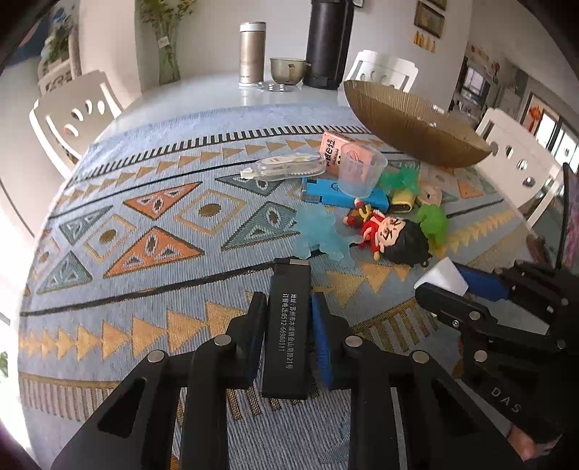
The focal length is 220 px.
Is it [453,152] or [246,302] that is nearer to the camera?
[246,302]

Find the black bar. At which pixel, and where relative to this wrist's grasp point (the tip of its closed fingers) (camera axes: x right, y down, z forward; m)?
[288,327], offset (0.001, 0.009, -0.023)

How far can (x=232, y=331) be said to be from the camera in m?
0.09

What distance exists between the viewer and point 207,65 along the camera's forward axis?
651 mm

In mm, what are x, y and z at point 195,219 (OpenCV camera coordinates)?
(-73, -17, 166)

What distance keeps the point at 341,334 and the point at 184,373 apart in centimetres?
6.3

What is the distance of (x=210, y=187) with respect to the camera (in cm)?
19.2

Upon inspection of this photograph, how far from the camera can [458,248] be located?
169 mm

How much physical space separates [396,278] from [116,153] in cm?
37.9

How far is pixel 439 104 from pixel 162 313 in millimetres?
1849

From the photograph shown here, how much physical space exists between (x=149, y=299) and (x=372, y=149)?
0.21 metres

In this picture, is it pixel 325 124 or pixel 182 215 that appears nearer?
pixel 182 215

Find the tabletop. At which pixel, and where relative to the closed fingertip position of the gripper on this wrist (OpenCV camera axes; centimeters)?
(109, 325), offset (-11.6, 2.1, -2.8)

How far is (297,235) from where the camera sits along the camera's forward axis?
0.535ft

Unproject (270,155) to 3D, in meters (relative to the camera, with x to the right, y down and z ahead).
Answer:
(-0.019, -0.096, 0.234)

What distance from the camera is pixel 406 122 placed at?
0.20m

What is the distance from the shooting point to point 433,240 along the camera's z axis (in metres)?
0.17

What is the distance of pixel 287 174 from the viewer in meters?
0.19

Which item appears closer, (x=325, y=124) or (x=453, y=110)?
(x=325, y=124)
